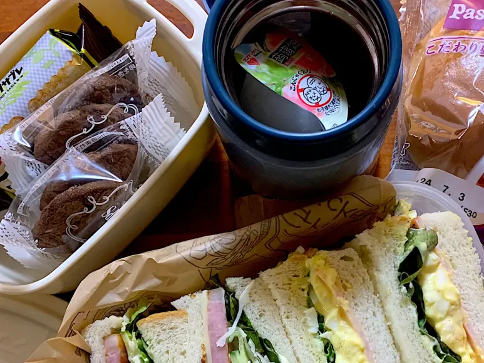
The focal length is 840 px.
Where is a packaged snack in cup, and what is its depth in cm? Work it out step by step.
Location: (290, 83)
Endpoints: (240, 44), (342, 123)
Size in pixels = √((342 − 240)² + (123 − 44)²) = 129 px
Actual size ≈ 5.3 cm
Distance from the camera = focal length × actual size ÷ size in pixels = 840 × 5.3 ÷ 129 = 34.5 cm
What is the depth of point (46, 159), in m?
0.39
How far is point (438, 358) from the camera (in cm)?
37.2
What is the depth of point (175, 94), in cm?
40.9
